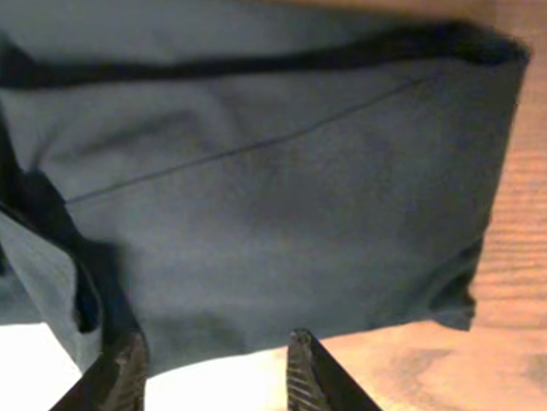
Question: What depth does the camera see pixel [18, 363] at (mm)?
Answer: 239 mm

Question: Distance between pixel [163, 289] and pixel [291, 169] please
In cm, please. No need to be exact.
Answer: 8 cm

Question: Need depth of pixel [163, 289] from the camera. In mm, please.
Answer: 216 mm

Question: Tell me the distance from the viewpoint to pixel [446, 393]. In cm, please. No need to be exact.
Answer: 27 cm

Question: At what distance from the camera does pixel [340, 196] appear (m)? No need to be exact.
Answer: 0.21 m

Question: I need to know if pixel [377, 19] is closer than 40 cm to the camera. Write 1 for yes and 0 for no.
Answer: 1

